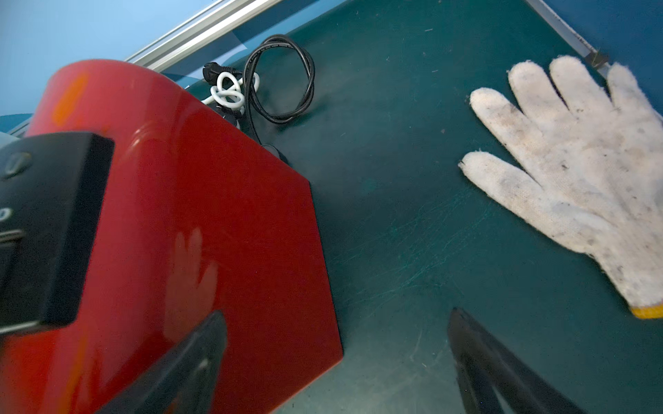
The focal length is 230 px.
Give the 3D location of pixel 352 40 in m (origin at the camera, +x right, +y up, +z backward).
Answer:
(0.034, 0.224, -0.349)

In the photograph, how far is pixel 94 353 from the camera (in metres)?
0.074

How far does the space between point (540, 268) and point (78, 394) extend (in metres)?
0.272

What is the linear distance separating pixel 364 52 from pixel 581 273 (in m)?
0.327

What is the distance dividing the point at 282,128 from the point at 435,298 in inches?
10.77

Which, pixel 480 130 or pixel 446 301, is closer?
pixel 446 301

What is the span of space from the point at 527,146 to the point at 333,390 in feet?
0.902

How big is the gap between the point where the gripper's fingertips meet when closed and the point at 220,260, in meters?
0.066

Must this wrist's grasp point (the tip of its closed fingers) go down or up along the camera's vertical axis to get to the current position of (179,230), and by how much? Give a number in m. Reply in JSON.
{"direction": "up", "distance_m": 0.038}

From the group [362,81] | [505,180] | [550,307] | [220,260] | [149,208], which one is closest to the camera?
[149,208]

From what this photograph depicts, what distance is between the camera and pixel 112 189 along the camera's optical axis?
9.3 centimetres

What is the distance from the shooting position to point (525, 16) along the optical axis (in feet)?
0.881

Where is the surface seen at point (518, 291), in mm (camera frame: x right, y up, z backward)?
(152, -69, -187)

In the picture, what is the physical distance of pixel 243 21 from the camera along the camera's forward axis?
380 mm

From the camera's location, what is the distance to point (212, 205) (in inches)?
4.97

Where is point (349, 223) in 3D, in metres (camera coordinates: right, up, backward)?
(0.021, -0.023, -0.255)

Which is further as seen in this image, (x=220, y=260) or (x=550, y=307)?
(x=550, y=307)

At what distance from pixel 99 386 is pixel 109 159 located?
0.077 metres

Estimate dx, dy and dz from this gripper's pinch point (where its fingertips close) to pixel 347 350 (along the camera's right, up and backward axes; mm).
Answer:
(16, -77, -118)

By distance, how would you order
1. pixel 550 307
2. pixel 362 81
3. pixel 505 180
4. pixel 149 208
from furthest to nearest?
pixel 362 81 > pixel 505 180 > pixel 550 307 > pixel 149 208

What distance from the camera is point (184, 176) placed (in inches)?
4.57

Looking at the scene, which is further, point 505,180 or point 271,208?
point 505,180

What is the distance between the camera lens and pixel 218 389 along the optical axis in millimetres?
99

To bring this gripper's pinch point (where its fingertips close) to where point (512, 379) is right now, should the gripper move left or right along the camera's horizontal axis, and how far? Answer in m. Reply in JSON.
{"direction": "right", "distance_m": 0.049}

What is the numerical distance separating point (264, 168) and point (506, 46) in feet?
0.980

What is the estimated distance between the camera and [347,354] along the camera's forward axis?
8.34 inches

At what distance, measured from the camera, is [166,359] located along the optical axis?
6.8 cm
